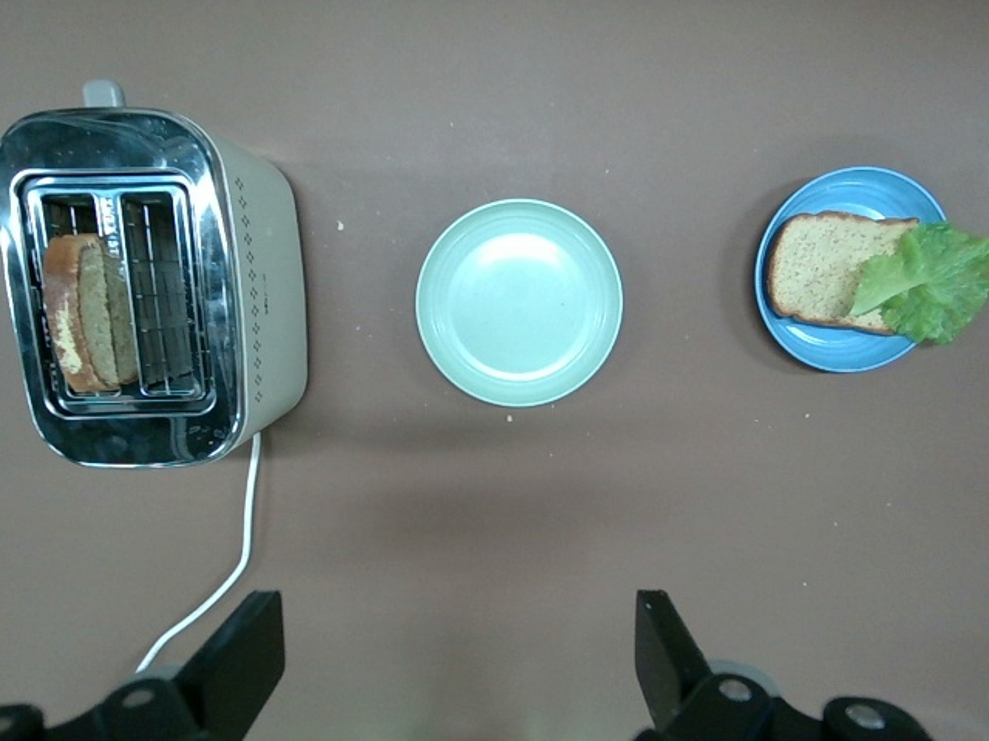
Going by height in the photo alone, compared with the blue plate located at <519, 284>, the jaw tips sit lower.
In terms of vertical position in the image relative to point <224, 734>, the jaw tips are further up.
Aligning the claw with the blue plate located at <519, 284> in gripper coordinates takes 2.9 cm to the right and 11.6 cm up.
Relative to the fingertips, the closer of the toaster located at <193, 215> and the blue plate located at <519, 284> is the toaster.
